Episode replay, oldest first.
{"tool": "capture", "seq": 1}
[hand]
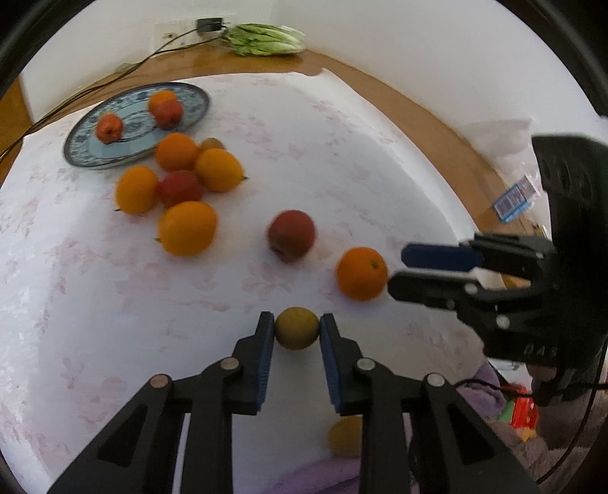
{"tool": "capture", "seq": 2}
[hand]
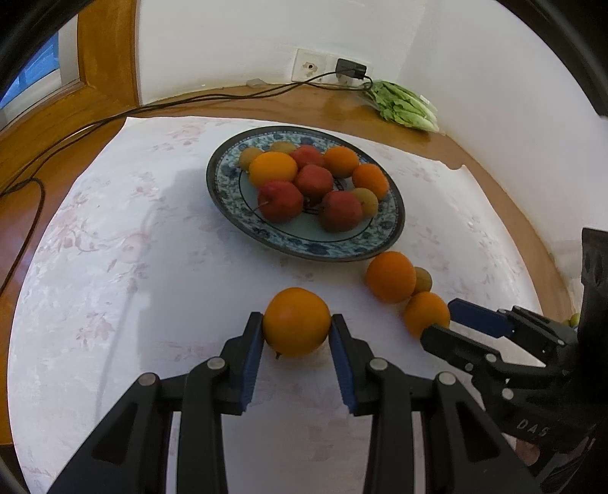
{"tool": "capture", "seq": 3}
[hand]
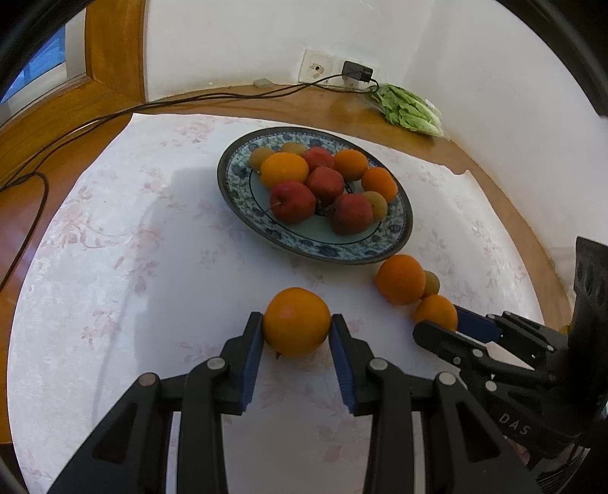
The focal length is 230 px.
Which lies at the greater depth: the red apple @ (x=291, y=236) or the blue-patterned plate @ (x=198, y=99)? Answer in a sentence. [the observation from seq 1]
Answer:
For the red apple @ (x=291, y=236) versus the blue-patterned plate @ (x=198, y=99), the deeper object is the blue-patterned plate.
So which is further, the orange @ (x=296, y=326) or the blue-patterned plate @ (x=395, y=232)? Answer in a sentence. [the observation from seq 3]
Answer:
Seen from the camera, of the orange @ (x=296, y=326) and the blue-patterned plate @ (x=395, y=232) the further one is the blue-patterned plate.
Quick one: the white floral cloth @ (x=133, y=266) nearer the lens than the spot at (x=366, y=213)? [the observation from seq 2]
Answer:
yes
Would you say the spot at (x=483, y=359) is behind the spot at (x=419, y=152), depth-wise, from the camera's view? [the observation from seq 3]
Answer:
no
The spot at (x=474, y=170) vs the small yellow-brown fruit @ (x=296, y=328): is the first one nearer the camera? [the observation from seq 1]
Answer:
no
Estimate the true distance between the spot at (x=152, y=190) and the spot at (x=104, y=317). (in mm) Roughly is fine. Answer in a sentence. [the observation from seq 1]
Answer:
The segment joining the spot at (x=152, y=190) and the spot at (x=104, y=317) has a length of 90 mm.
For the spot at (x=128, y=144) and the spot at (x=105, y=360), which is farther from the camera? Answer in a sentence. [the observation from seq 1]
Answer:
For the spot at (x=128, y=144) versus the spot at (x=105, y=360), the deeper object is the spot at (x=128, y=144).
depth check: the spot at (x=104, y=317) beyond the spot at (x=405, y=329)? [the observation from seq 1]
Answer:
no
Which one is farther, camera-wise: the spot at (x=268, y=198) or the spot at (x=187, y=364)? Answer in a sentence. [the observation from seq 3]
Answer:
Between the spot at (x=268, y=198) and the spot at (x=187, y=364), the more distant from the lens is the spot at (x=268, y=198).
